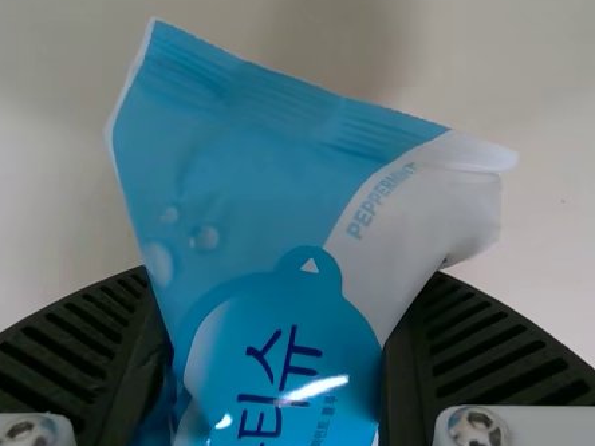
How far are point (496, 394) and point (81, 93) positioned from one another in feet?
0.453

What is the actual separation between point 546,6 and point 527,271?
95 mm

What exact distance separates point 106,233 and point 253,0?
8.8cm

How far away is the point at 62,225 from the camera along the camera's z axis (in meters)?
0.173

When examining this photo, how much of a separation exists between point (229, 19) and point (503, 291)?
0.139m

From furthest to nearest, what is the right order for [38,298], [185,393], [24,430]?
[38,298]
[185,393]
[24,430]

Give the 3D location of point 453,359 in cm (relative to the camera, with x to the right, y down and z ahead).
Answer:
(2.7, 2.3, 8.8)

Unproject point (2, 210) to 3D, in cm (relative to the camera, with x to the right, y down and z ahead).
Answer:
(-9.4, -0.4, 16.9)

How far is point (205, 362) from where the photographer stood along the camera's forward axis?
91 millimetres

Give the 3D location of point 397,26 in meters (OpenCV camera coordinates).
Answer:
(0.030, -0.059, 0.157)

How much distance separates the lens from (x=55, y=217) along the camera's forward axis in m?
0.171

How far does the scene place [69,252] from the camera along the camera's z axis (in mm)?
177

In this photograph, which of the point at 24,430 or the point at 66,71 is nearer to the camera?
the point at 24,430

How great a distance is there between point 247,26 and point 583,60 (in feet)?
0.356

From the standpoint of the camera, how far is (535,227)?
0.622 feet

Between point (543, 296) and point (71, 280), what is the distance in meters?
0.176

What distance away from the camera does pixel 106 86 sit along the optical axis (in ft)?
0.513

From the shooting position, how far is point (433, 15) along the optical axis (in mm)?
156

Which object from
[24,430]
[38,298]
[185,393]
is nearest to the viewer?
[24,430]

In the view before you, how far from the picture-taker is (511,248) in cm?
19.2

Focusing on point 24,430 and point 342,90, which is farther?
point 342,90

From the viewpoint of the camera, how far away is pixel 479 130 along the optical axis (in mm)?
172

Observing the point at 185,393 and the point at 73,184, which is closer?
the point at 185,393
